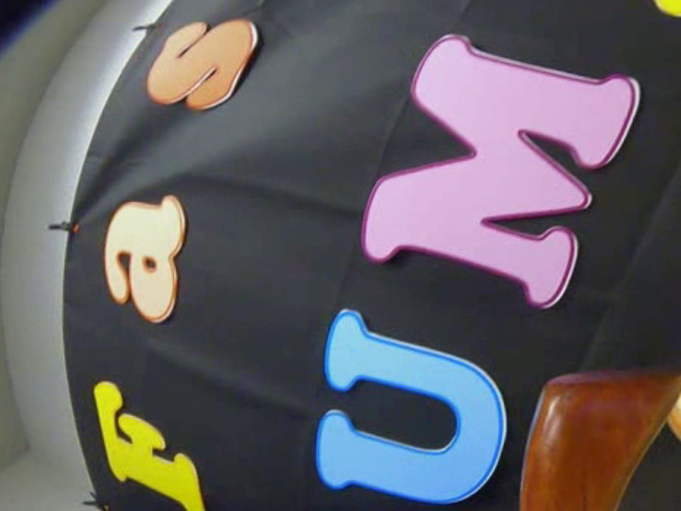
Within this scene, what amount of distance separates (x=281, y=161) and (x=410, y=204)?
23.4cm

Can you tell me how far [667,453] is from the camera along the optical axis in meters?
0.498

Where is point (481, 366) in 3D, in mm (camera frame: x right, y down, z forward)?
(196, 178, 620)

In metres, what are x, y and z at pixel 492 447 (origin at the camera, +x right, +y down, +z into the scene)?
(0.214, 0.322, 0.614)

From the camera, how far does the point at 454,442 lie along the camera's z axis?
640 millimetres

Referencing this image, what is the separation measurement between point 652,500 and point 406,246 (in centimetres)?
58.4

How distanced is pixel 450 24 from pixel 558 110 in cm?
22.7

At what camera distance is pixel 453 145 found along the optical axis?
61.3 centimetres

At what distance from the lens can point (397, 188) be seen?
2.142ft

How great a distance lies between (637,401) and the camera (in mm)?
68

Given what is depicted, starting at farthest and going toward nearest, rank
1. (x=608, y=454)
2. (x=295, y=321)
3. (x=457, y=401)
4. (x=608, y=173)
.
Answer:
(x=295, y=321), (x=457, y=401), (x=608, y=173), (x=608, y=454)

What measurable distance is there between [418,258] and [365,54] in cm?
36.7

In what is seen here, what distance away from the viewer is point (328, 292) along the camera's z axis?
714mm

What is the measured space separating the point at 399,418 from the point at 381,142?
460 millimetres

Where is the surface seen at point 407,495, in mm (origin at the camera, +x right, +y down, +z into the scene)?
(82, 432, 668)

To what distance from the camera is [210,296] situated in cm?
81.6

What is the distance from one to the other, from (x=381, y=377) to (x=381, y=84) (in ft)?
1.602

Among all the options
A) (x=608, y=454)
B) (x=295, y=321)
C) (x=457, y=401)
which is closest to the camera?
(x=608, y=454)

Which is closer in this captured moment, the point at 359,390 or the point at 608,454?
the point at 608,454

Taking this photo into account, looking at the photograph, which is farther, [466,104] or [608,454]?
[466,104]

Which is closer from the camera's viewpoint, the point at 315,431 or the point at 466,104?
the point at 466,104

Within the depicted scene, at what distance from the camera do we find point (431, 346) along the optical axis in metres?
0.649

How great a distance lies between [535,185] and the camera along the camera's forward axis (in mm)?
567
